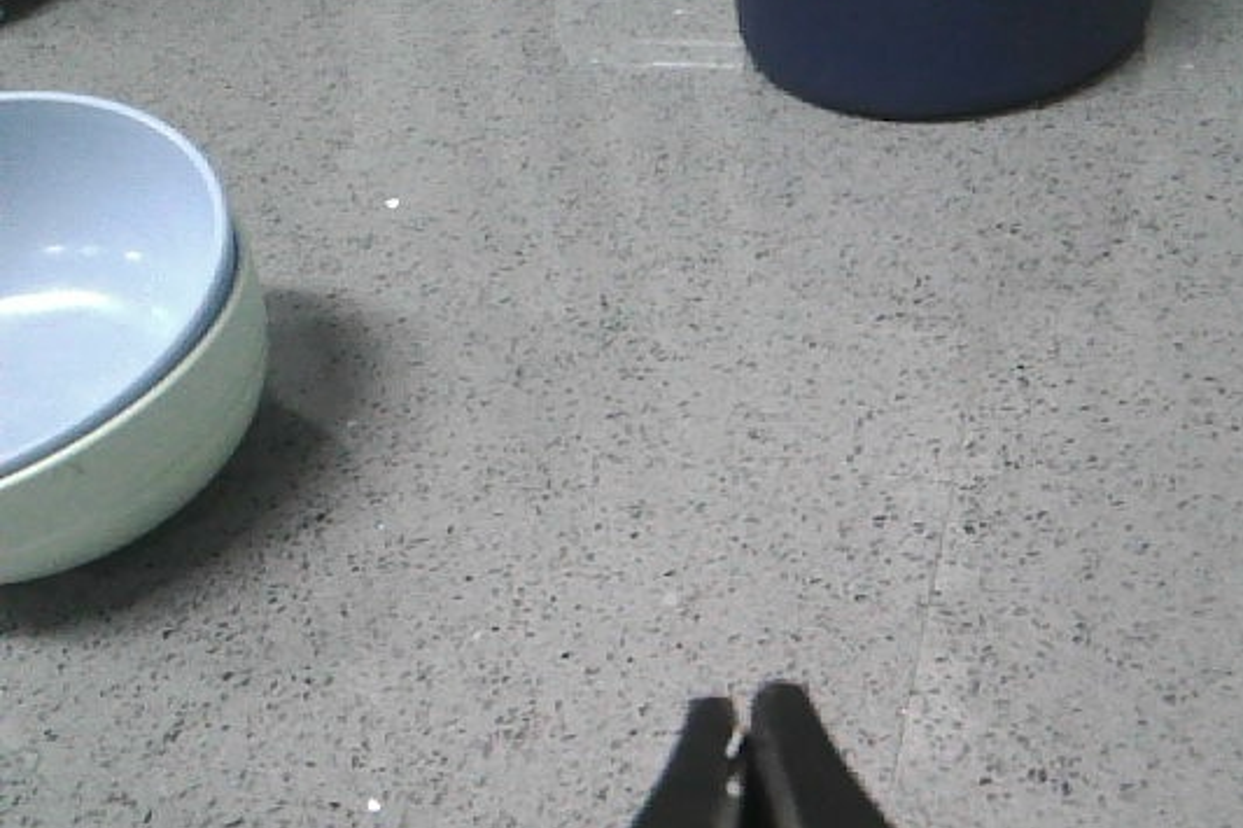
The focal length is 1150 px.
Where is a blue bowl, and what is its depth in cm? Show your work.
Position in the image: (873, 24)
Endpoints: (740, 25), (1143, 25)
Size in the image = 1143 - 740 = 403 px
Physical size ≈ 14.6 cm
Depth = focal length * physical size / size in the image = 1150 * 14.6 / 403 = 41.7 cm
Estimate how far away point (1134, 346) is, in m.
0.322
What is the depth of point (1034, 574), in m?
0.273
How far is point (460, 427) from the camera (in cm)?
33.0
